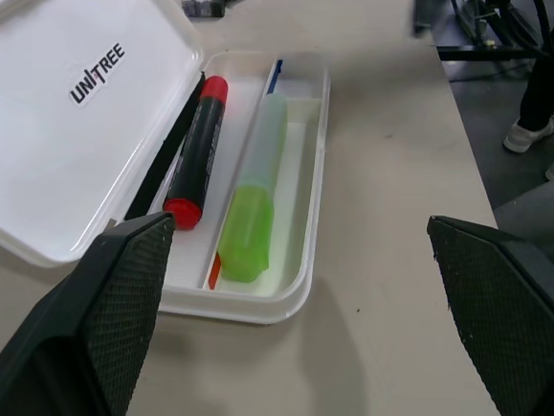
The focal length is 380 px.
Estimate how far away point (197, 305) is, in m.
0.15
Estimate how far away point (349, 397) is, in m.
0.13
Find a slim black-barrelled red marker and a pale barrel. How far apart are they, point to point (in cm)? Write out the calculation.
Slim black-barrelled red marker: pixel (195, 157), depth ≈ 19.5 cm
Pale barrel: pixel (254, 204), depth ≈ 16.8 cm
Difference across the image ≈ 4.0 cm
Depth difference = 19.5 − 16.8 = 2.7 cm
Distance = √(difference across the image² + depth difference²) = √(4.0² + 2.7²) = 4.8 cm
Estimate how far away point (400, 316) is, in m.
0.14
